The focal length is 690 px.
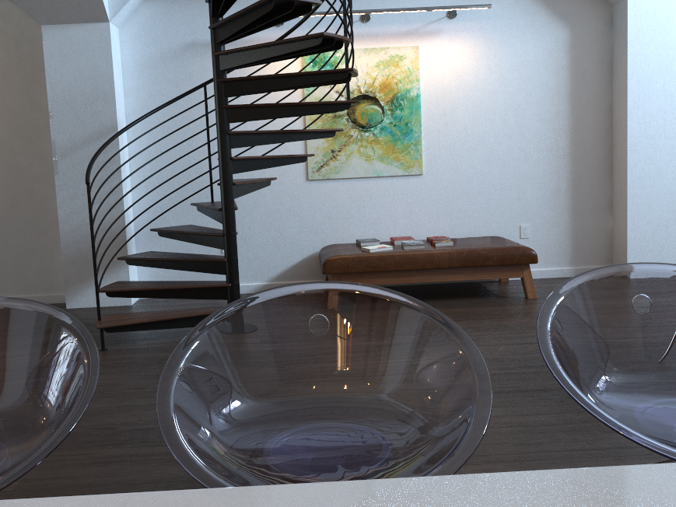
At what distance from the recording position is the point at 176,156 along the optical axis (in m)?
6.44

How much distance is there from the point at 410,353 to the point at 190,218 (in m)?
5.52

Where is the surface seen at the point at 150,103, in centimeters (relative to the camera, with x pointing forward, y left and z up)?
(636, 175, 141)

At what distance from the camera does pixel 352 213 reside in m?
6.60

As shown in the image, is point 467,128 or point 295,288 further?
point 467,128

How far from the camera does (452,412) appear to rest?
1.12 m

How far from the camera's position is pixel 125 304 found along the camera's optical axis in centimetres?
630

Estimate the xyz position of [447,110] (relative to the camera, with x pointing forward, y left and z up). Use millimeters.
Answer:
(6518, -1035, 1356)

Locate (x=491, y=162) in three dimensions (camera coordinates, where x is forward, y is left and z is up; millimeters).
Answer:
(6610, -1460, 865)

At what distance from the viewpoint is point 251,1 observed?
629 centimetres

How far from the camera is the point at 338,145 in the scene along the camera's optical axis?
650 centimetres

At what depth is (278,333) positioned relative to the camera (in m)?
1.30

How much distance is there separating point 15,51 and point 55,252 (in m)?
1.90

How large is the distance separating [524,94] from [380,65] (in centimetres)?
139

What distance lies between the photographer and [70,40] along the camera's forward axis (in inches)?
235

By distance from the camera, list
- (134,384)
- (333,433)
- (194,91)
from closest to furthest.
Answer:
(333,433) < (134,384) < (194,91)

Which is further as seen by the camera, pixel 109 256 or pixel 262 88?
pixel 109 256

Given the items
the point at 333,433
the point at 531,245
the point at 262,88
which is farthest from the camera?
the point at 531,245

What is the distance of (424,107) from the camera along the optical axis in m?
6.51

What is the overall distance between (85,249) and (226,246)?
187cm

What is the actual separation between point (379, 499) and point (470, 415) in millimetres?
298

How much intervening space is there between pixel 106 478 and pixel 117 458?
0.19 meters

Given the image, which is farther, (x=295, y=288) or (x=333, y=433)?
(x=295, y=288)
